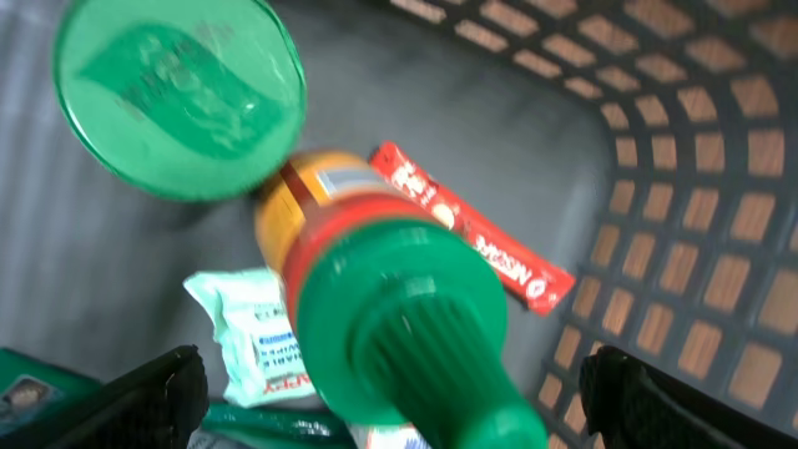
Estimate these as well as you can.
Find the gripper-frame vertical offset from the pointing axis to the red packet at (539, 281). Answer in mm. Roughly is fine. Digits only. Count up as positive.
-72
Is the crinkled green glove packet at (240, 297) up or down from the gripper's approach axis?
down
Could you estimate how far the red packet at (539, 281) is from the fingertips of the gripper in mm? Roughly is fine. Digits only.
184
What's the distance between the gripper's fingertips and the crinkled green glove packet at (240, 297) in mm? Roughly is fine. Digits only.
120
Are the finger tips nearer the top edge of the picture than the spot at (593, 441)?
yes
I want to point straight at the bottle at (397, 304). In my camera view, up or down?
up
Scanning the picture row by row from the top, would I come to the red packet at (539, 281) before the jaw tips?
yes
